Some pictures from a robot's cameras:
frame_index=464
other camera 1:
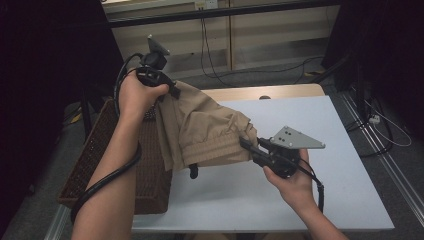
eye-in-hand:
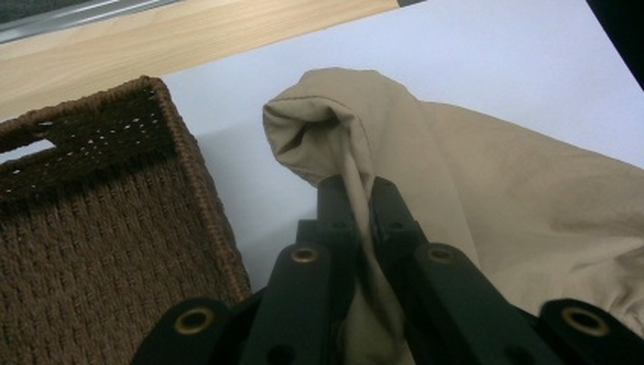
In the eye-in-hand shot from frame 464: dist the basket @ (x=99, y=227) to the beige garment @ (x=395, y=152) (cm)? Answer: 30.6
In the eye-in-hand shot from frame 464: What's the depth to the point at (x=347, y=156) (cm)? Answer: 9.8
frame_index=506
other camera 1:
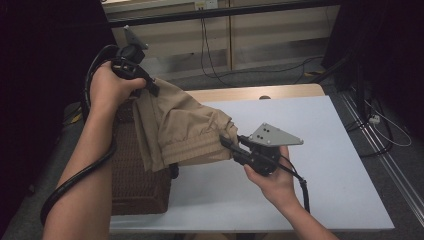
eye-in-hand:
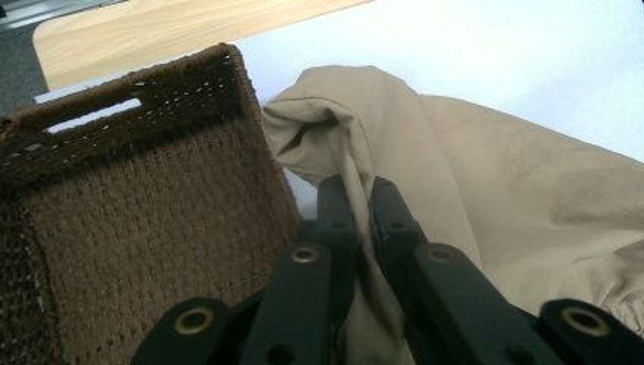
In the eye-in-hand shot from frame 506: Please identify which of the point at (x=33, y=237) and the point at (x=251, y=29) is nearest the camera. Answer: point at (x=33, y=237)
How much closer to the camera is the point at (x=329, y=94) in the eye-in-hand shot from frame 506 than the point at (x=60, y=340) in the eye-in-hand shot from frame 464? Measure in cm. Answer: 18.8
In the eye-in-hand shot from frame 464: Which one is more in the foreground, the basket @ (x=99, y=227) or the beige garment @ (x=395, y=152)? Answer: beige garment
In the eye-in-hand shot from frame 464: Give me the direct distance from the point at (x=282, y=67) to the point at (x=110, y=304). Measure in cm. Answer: 29.8
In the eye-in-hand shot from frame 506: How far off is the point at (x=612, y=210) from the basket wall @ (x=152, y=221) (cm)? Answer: 37.6
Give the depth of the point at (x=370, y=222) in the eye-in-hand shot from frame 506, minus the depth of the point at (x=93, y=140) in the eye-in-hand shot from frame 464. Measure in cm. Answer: -18.3
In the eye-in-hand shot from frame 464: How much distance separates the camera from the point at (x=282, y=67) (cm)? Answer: 38.4
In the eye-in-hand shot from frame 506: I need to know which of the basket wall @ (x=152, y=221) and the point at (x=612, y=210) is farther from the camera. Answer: basket wall @ (x=152, y=221)
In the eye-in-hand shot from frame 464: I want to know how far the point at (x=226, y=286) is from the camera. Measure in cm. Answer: 31.5
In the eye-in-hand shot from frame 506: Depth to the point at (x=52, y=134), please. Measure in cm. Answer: 27.8
